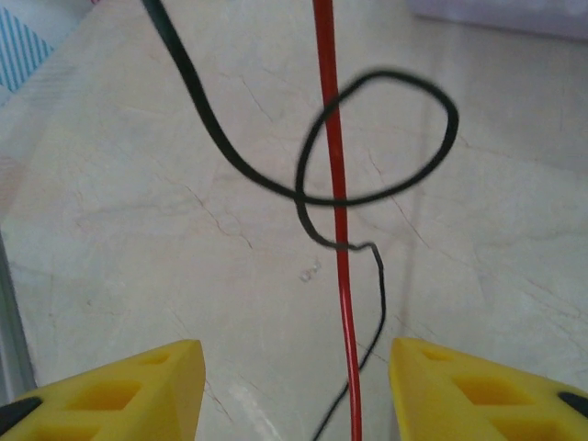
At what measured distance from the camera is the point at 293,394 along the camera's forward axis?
148mm

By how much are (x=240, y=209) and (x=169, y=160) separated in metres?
0.085

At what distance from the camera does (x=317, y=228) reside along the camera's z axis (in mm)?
177

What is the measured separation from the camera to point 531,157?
14.6 centimetres

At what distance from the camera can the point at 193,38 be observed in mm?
318

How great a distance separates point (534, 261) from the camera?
0.427 feet

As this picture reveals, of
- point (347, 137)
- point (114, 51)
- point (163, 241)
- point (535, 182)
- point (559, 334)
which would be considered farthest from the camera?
point (114, 51)

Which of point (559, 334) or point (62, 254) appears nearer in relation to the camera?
point (559, 334)

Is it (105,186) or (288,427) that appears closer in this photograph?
(288,427)

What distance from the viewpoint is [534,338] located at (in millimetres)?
121

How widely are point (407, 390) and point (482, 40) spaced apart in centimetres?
17.8

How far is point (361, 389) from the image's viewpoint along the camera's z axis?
0.138 m

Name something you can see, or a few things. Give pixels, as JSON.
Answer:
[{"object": "red cable", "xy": [341, 229]}, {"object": "looped black cable", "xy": [452, 124]}]

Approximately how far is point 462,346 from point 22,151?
1.467ft

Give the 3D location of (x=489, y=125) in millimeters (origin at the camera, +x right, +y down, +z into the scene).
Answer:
(89, -43, 160)

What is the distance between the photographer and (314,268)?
0.553 ft

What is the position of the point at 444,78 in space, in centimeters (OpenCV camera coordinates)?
(7.8, -7.3, 18.1)

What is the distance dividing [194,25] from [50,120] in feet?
0.625
